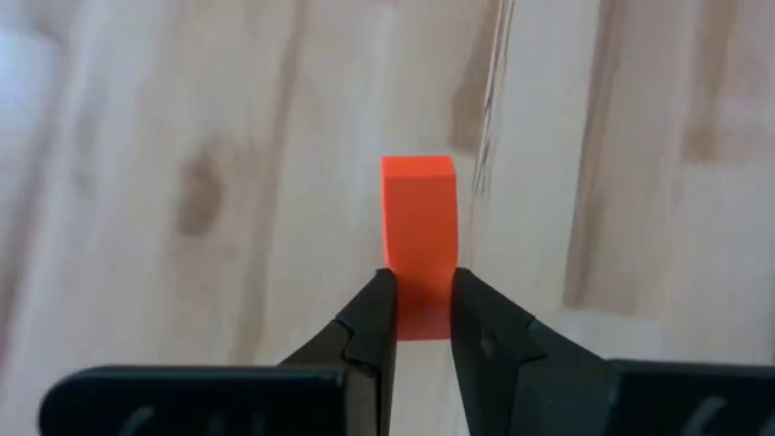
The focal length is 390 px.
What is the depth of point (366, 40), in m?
0.167
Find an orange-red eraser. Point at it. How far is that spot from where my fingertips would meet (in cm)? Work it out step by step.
Where the fingertips would meet: at (426, 290), depth: about 11.0 cm
Orange-red eraser: at (418, 176), depth: about 9.4 cm
Forward = object depth - fingertip depth = 9.4 - 11.0 = -1.6 cm
Right of the fingertips: about -0.3 cm
Down from the fingertips: about -3.0 cm
Straight-line distance = sqrt(forward^2 + right^2 + down^2) = sqrt((-1.6)^2 + (-0.3)^2 + (-3.0)^2) = 3.4 cm
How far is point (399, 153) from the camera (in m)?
0.164
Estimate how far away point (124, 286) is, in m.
0.159
